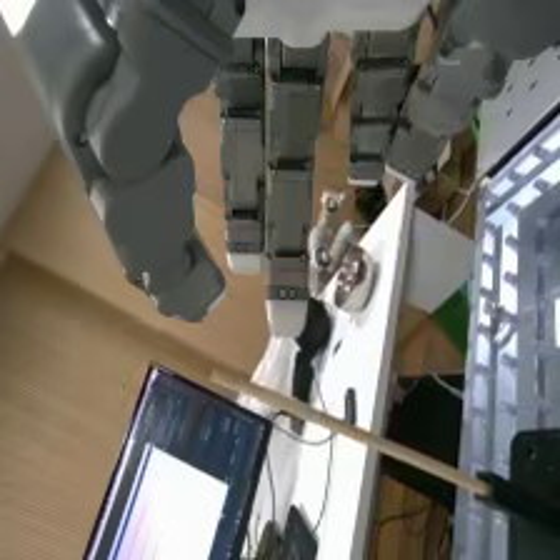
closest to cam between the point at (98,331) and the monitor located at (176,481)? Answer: monitor located at (176,481)
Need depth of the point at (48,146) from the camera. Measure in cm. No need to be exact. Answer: 249
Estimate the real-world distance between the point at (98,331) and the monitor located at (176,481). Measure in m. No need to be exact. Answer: 1.89
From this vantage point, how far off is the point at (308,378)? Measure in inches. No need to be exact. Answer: 34
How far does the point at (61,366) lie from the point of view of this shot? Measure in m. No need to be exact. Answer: 2.28
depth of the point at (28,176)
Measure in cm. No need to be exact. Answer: 241
